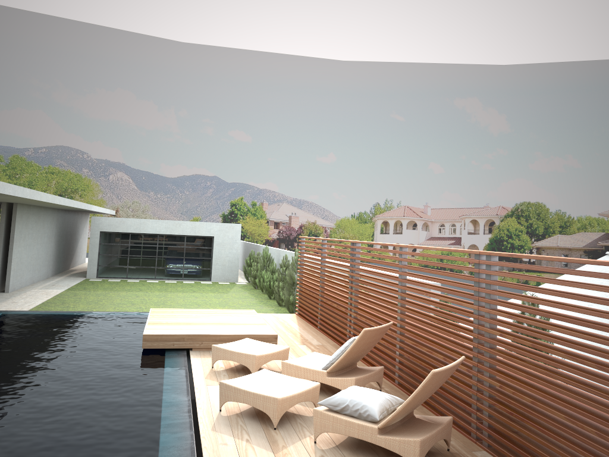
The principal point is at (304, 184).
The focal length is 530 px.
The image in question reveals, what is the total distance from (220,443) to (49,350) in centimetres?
410

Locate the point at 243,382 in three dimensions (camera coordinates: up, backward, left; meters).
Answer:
(-2.03, -5.39, 0.62)

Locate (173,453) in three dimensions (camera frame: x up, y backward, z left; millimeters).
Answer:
(-2191, -4277, 1067)

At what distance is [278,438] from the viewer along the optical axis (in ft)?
15.3

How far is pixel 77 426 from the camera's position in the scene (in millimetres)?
4728

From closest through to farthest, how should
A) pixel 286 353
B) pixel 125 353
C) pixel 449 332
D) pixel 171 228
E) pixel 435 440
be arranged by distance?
pixel 435 440 < pixel 449 332 < pixel 286 353 < pixel 125 353 < pixel 171 228

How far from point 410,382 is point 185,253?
64.9 ft

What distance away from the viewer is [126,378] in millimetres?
6273

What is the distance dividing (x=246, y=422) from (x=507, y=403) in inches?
94.1

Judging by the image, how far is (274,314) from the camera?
11.6m

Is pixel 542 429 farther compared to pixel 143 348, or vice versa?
pixel 143 348

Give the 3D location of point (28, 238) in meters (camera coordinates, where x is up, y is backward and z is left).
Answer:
(-2.00, -19.27, 10.13)

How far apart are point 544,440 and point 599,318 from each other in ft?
26.2

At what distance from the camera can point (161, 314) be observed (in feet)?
31.0

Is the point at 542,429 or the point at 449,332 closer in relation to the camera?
the point at 542,429

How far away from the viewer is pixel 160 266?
80.3ft

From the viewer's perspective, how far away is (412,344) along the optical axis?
611cm

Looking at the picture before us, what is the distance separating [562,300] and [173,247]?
684 inches

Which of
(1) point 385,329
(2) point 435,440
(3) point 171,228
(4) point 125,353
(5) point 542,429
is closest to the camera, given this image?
(5) point 542,429

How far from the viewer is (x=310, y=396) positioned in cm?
529

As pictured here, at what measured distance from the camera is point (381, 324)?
722cm

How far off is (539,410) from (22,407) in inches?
186

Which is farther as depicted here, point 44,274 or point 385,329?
point 44,274
